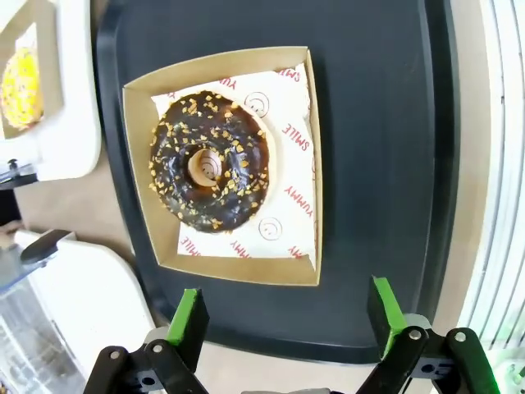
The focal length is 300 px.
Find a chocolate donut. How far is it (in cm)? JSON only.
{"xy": [205, 123], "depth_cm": 17.5}
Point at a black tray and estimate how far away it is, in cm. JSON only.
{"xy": [383, 53], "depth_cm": 16.1}
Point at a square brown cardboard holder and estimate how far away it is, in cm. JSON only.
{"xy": [208, 69], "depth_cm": 17.6}
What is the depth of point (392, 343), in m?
0.083
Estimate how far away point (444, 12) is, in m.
0.130
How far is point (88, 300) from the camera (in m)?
0.347
